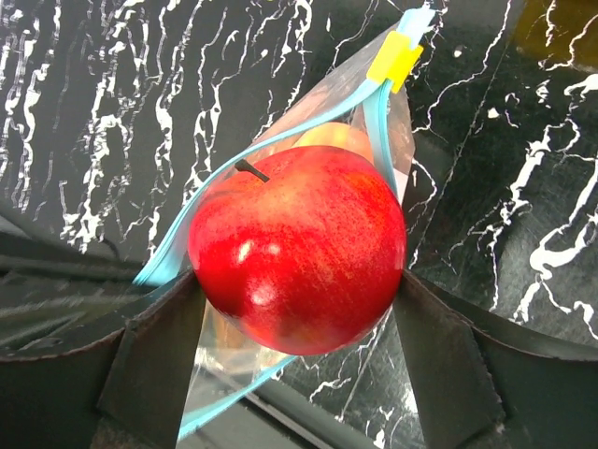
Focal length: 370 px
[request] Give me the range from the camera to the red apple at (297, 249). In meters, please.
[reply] About 0.112 meters
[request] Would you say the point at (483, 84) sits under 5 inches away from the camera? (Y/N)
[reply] N
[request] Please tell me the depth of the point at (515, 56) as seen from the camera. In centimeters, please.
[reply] About 23.6 centimeters
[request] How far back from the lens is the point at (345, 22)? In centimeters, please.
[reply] About 28.1 centimeters
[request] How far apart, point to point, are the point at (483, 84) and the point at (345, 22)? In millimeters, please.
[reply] About 115 millimeters
